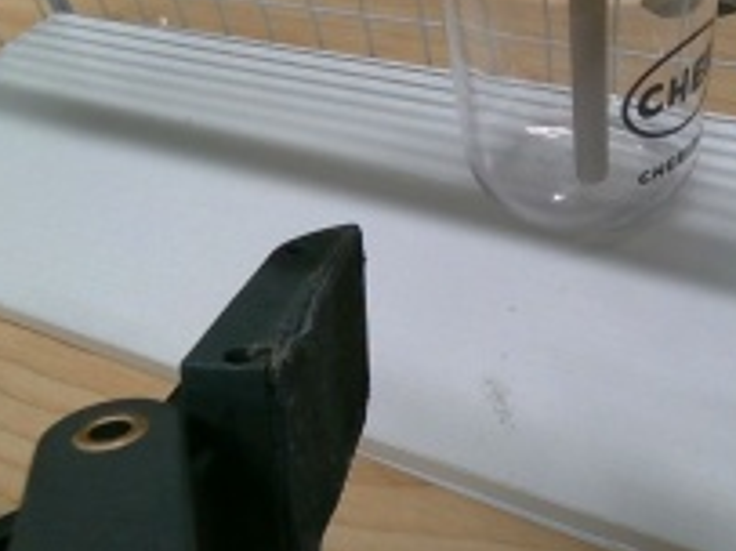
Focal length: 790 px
Tell me the distance between the camera and the spot at pixel (426, 150). Measure in centimetres. Format: JSON Answer: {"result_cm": 27}
Tell me the distance between the camera and the spot at pixel (676, 302). Measure in centimetres. Format: JSON Answer: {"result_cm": 20}
Tell me the distance between the camera and the spot at pixel (672, 444). Measure in centimetres. Format: JSON Answer: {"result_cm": 17}
Tell me the distance between the camera and the spot at pixel (222, 436). Measure in centimetres. Format: JSON Answer: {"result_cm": 8}
Tell me the distance between the camera and the spot at pixel (647, 230). Measure in centimetres. Format: JSON Answer: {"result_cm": 22}
